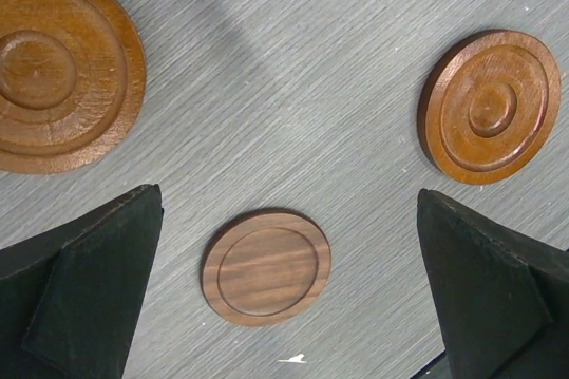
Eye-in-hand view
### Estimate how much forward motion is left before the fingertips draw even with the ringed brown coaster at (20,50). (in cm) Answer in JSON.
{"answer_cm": 9.7}

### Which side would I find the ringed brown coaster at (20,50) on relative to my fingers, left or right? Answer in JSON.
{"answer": "left"}

